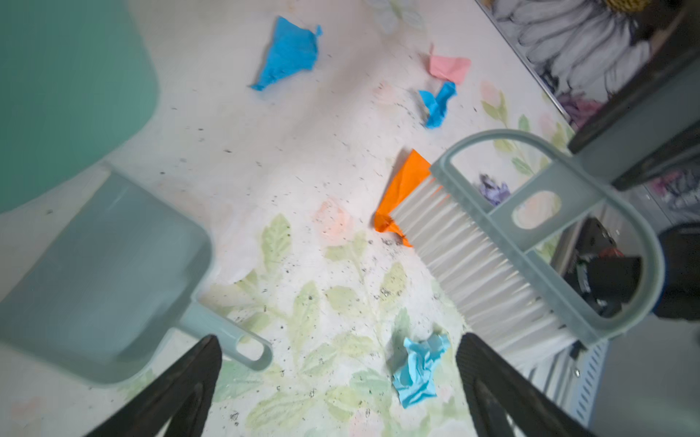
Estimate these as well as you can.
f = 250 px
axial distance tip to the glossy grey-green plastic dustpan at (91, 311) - 8 cm
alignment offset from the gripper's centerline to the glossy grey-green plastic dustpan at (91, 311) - 19 cm left / 6 cm down
